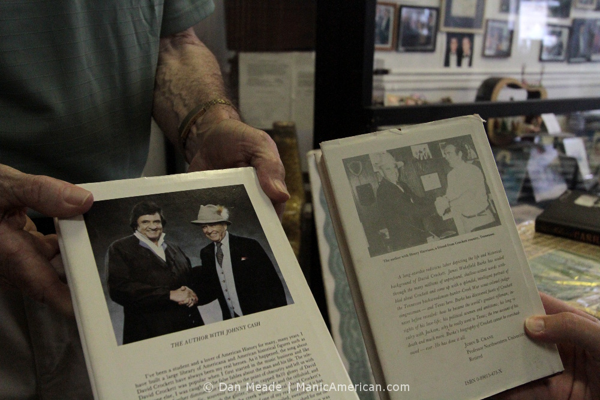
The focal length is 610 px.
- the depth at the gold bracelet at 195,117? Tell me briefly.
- Approximately 25.7 inches.
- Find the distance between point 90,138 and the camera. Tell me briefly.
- Its depth is about 24.8 inches.
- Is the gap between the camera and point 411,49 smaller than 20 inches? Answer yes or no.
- no
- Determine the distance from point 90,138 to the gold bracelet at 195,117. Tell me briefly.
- It comes to 4.4 inches.
